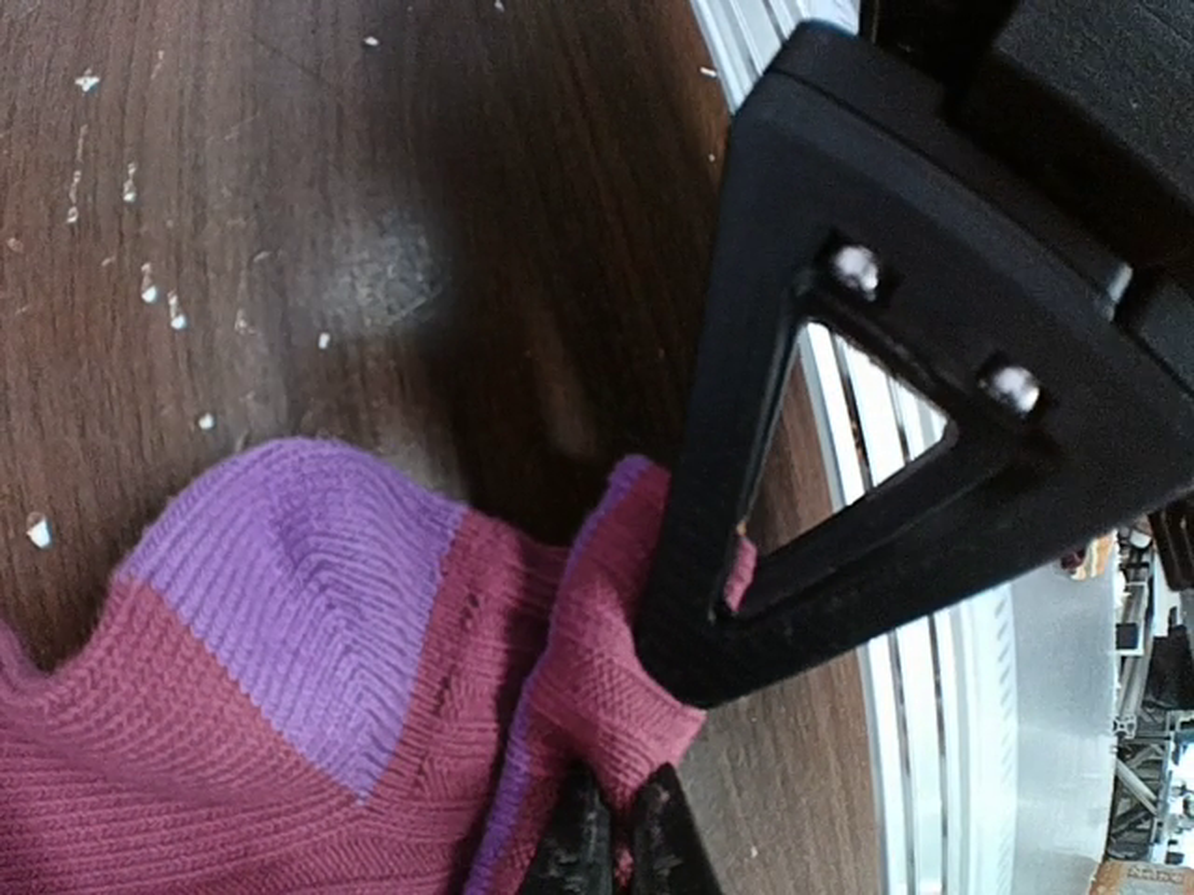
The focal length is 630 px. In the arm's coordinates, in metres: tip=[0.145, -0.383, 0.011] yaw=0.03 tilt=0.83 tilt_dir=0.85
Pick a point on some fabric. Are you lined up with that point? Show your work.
Fabric: at (342, 685)
Spot straight below the gripper: (577, 771)
Error right in the picture ≈ -0.043 m
Error up in the picture ≈ 0.021 m
Picture right, in the arm's axes = (cos(yaw), sin(yaw)) = (cos(0.03), sin(0.03)) = (1.000, 0.030)
Picture up, in the arm's axes = (-sin(yaw), cos(yaw)) = (-0.030, 1.000)
Move = error right × picture right + error up × picture up = -0.043 × (1.000, 0.030) + 0.021 × (-0.030, 1.000) = (-0.044, 0.020) m
Target = tip + move = (0.145, -0.383) + (-0.044, 0.020) = (0.101, -0.363) m
Length of the move = √((-0.044)² + 0.020²) = 0.048 m
Lined up (within 0.02 m)? 0.048 ≥ 0.02, so no
